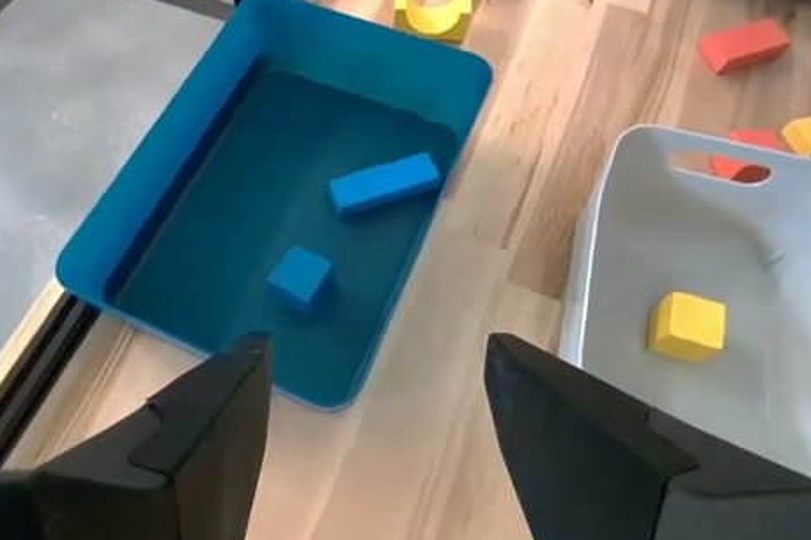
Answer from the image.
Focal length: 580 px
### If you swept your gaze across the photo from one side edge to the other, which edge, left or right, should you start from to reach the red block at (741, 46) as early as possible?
right

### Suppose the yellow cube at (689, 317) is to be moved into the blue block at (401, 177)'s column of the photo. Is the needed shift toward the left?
yes

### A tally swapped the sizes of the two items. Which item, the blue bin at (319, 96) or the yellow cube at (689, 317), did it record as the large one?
the yellow cube

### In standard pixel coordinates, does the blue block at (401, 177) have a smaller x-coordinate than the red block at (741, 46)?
yes

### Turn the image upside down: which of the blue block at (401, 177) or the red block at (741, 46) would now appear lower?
the red block

